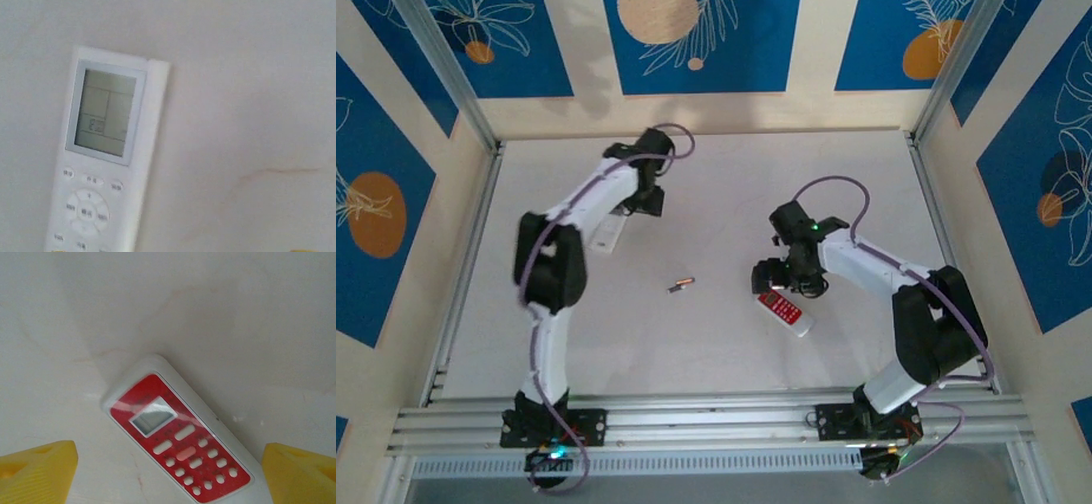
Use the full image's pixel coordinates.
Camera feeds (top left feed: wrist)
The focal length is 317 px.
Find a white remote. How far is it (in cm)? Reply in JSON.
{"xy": [105, 186], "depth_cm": 17.6}
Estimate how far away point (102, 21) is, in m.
0.178
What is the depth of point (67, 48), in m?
0.186
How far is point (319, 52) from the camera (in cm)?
15.2
